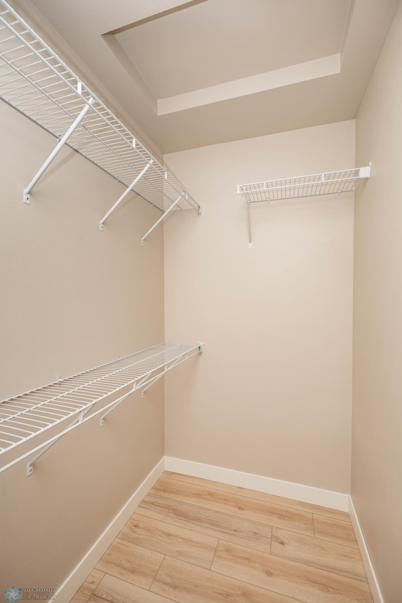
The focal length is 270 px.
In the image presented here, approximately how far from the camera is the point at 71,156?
4.00 feet

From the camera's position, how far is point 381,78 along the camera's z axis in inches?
47.3

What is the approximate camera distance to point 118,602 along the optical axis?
119 cm

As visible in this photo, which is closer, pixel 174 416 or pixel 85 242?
pixel 85 242

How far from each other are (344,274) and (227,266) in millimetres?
753

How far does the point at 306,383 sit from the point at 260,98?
5.64ft

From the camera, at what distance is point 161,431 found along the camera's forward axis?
2.10m

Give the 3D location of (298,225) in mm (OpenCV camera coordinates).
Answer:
(634, -495, 1780)

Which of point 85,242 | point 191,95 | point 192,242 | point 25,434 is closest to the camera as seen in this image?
point 25,434

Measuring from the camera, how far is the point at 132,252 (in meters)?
1.70

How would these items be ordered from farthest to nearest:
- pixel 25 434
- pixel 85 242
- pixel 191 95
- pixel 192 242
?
pixel 192 242 > pixel 191 95 > pixel 85 242 > pixel 25 434

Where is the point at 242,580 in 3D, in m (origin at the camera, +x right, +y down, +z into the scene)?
(0.20, 1.33, 1.29)

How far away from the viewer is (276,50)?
1.33 m

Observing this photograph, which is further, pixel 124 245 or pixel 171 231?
pixel 171 231

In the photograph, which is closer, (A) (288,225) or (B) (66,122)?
(B) (66,122)

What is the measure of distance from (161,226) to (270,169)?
0.86 m

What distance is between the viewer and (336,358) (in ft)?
5.66

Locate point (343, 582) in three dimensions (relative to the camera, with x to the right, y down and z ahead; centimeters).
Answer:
(68, 133, 129)

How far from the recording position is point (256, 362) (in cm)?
189

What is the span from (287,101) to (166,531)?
2521mm

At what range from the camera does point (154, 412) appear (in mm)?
1980

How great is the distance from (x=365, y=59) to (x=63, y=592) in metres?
2.69

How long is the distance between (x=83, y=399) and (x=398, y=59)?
5.82ft
